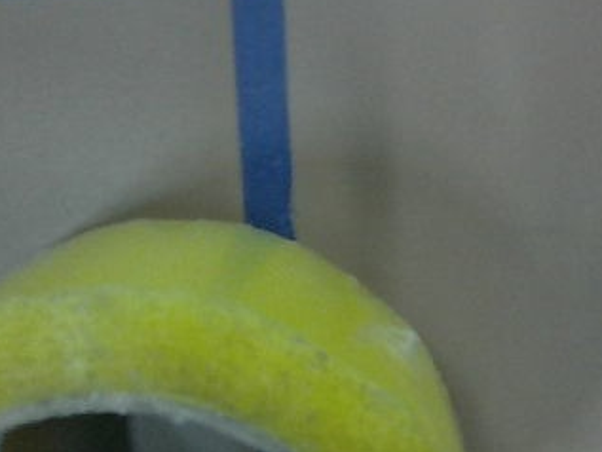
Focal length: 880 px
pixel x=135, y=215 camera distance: 175 millimeters.
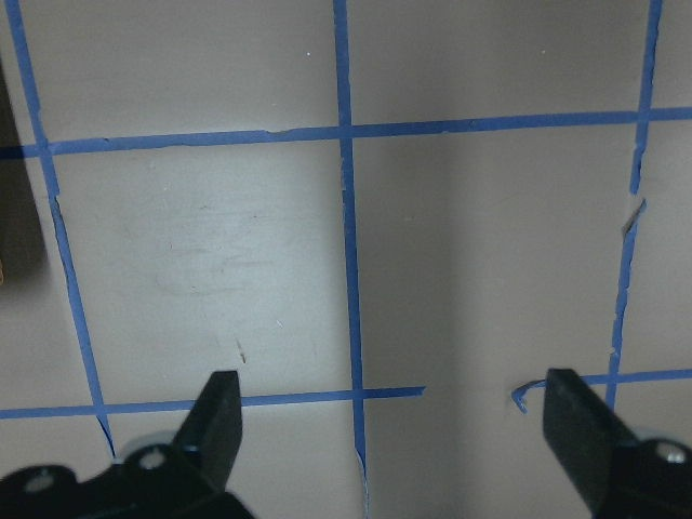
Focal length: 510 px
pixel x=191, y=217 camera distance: 412 millimeters.
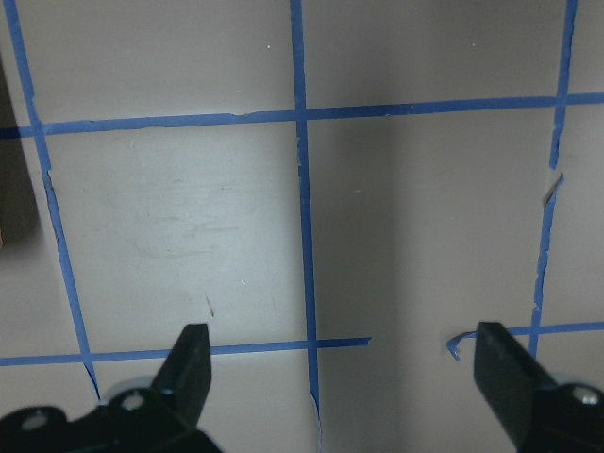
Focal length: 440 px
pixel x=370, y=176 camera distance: 413 millimeters.
